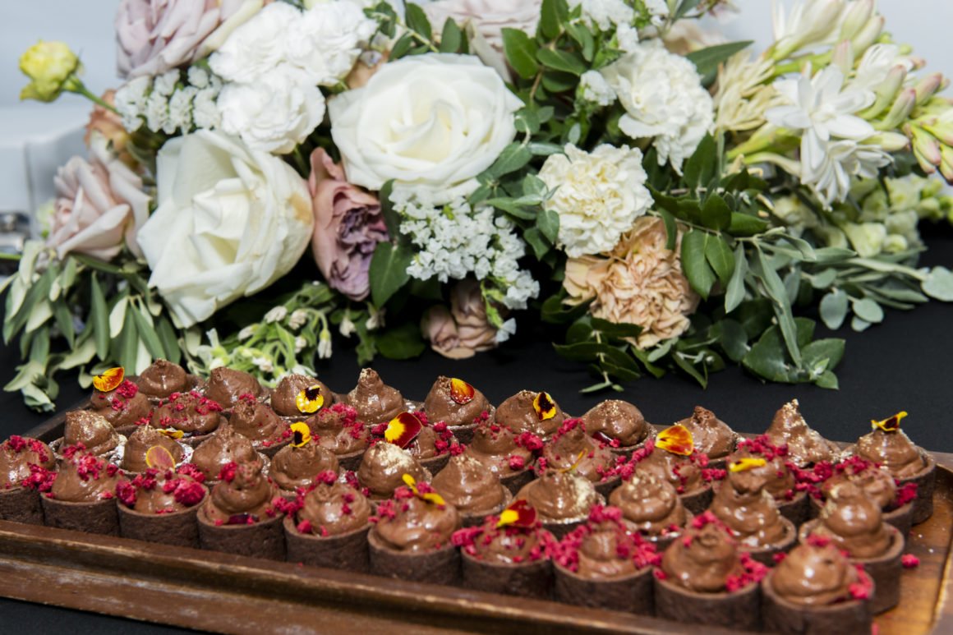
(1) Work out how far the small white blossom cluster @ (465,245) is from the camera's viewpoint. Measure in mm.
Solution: 818
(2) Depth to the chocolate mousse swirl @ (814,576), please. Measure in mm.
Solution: 595
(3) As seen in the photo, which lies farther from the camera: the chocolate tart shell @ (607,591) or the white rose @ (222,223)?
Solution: white rose
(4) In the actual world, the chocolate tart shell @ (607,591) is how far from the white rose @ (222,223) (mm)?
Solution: 326
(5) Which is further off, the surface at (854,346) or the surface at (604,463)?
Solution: surface at (854,346)
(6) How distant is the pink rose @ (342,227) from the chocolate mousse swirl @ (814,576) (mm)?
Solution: 343
